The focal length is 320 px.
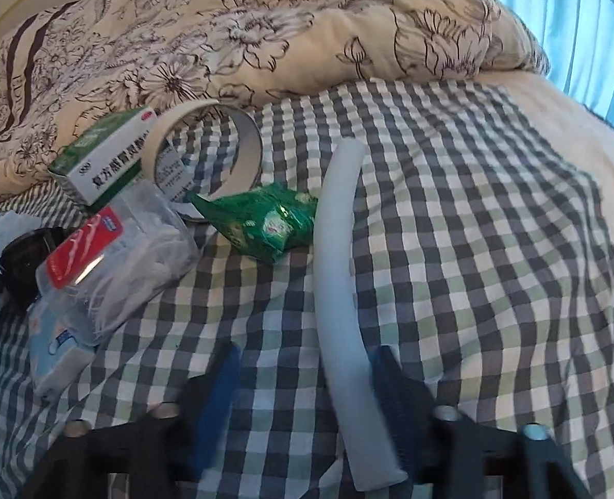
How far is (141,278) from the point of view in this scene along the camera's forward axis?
0.497 ft

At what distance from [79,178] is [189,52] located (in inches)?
9.05

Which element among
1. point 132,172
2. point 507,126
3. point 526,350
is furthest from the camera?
point 507,126

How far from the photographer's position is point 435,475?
0.188 ft

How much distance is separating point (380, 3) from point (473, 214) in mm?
255

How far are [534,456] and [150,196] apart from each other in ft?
0.620

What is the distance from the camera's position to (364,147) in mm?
224

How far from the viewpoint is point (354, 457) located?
96 mm

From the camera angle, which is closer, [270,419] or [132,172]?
[270,419]

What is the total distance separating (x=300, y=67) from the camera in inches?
10.93

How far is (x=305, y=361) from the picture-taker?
136 millimetres

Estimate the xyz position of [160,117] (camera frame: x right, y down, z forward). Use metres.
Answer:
(-0.094, -0.086, 0.177)

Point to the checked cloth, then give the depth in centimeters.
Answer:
(488, 283), 13.9 centimeters

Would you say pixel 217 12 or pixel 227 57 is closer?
pixel 227 57

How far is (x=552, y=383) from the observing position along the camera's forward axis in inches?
3.91

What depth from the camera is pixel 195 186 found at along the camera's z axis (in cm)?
25.0

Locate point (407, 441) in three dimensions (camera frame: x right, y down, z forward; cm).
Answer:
(2.6, 4.9, 6.9)

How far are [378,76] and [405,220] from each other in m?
0.190
